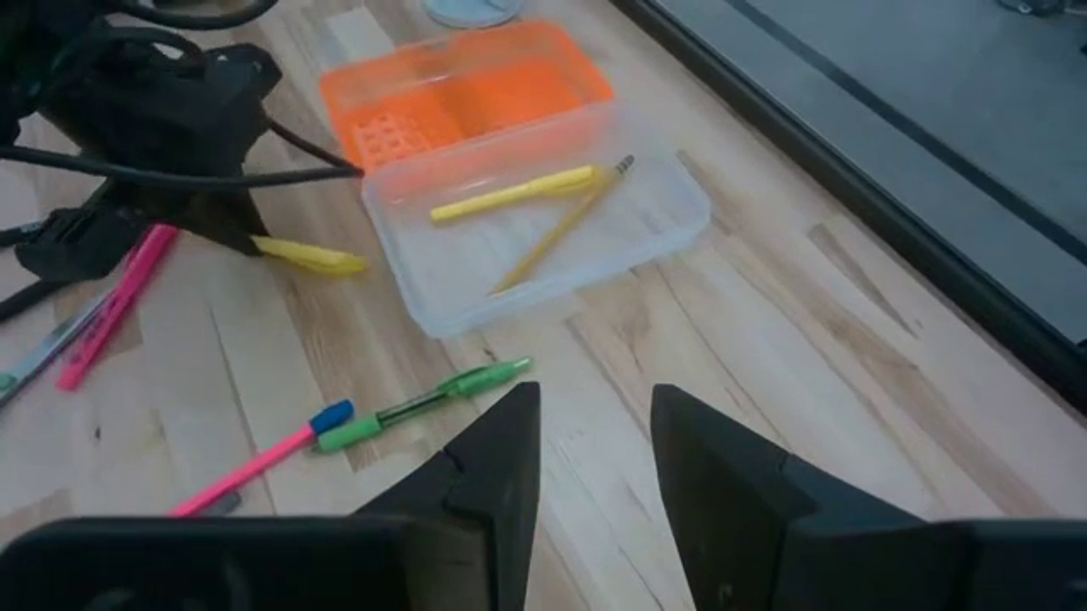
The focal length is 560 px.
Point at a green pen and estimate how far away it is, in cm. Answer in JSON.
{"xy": [481, 379], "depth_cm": 33.8}
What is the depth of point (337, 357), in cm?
35.0
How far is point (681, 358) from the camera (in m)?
0.36
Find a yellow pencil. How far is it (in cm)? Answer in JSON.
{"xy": [608, 177], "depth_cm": 43.0}
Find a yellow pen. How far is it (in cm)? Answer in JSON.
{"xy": [571, 179], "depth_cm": 41.9}
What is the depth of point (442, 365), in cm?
34.9
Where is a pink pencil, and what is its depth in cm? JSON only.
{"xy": [77, 370], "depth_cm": 33.5}
